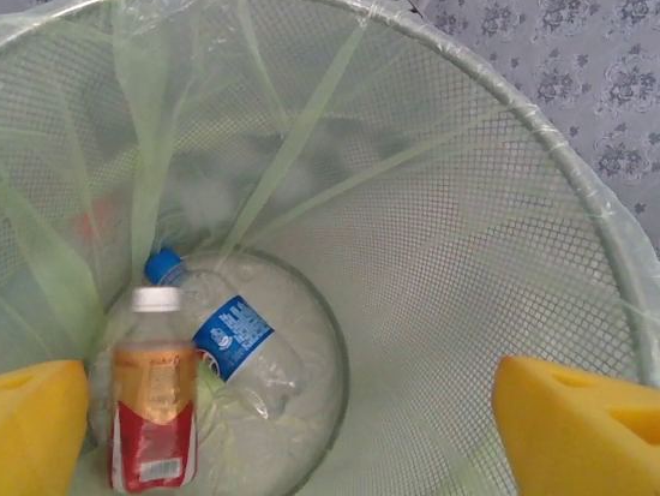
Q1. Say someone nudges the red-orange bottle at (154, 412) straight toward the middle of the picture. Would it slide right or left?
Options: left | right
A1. right

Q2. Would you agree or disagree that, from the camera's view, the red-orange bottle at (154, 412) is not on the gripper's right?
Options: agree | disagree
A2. agree

